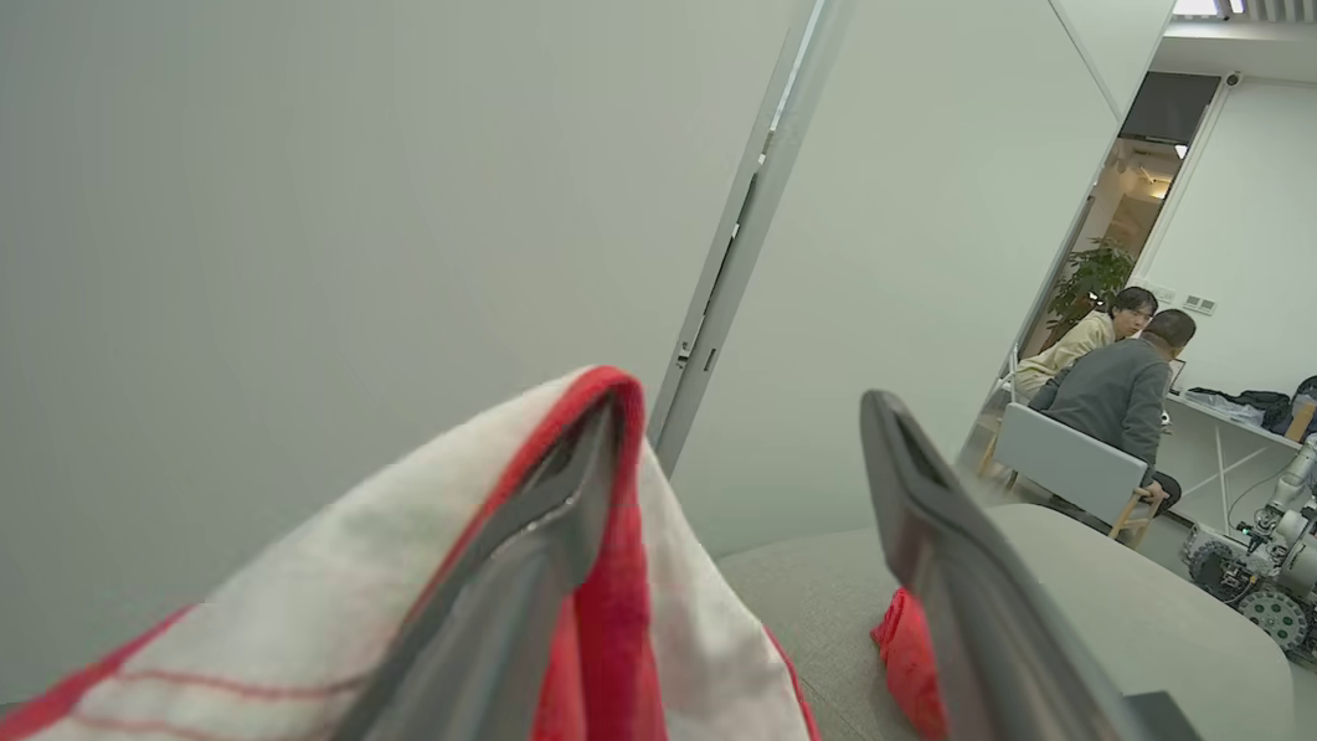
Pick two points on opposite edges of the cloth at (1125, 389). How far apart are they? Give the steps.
True size ≈ 44.7 cm
Endpoints: (1093, 437), (1154, 348)
Apparent size = √((1154 − 1093)² + (437 − 348)²) = 108 px
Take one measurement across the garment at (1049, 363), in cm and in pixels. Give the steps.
True size ≈ 58.7 cm
Endpoints: (1015, 388), (1111, 320)
Apparent size = √((1111 − 1015)² + (388 − 320)²) = 118 px
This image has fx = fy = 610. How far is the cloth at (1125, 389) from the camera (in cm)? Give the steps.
Depth = focal length × true size ÷ apparent size = 610 × 44.7 ÷ 108 = 252.5 cm
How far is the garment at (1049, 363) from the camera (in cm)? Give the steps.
Depth = focal length × true size ÷ apparent size = 610 × 58.7 ÷ 118 = 303.4 cm
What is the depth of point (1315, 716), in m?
1.829
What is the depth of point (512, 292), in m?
0.622
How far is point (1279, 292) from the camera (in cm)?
330.6
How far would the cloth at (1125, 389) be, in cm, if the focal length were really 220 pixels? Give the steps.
Depth = focal length × true size ÷ apparent size = 220 × 44.7 ÷ 108 = 91.1 cm
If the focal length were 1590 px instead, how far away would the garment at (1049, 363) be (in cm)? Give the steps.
Depth = focal length × true size ÷ apparent size = 1590 × 58.7 ÷ 118 = 791.0 cm
